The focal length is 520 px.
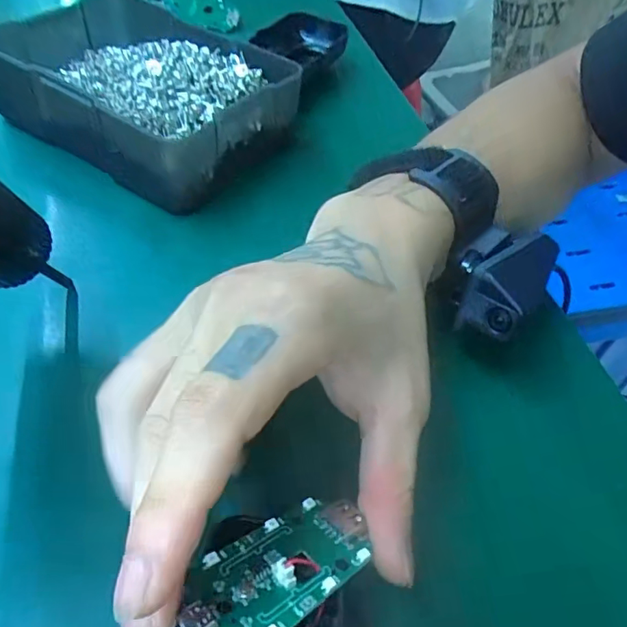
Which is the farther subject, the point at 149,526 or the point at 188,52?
the point at 188,52

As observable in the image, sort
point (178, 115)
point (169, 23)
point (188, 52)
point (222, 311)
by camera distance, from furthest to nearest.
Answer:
point (169, 23) → point (188, 52) → point (178, 115) → point (222, 311)

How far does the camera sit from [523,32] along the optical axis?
3.904 ft

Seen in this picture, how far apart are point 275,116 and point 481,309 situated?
173 millimetres

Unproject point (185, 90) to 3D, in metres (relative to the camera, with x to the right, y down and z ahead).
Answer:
(-0.073, -0.127, 0.306)

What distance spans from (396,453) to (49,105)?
0.269 meters

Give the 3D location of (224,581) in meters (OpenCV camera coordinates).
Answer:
(-0.025, 0.077, 0.145)

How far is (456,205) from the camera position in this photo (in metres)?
0.223

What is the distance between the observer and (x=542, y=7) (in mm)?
1158

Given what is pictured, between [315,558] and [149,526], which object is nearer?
[149,526]

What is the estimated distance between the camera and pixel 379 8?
2.585ft

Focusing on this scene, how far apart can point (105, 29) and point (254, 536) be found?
13.47 inches

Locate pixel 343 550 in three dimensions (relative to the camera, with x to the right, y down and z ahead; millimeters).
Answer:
(9, 74, 159)

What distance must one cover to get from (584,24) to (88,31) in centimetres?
119.8

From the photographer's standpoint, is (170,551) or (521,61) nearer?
(170,551)

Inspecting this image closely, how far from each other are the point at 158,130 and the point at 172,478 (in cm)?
22.9

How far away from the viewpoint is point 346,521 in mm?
166

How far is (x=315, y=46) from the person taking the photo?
418 mm

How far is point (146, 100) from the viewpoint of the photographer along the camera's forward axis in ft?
0.973

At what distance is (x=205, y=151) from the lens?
0.276 meters

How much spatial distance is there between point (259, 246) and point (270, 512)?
0.620 ft

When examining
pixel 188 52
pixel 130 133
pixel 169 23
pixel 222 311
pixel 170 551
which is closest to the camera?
pixel 170 551

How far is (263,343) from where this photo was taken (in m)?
0.133
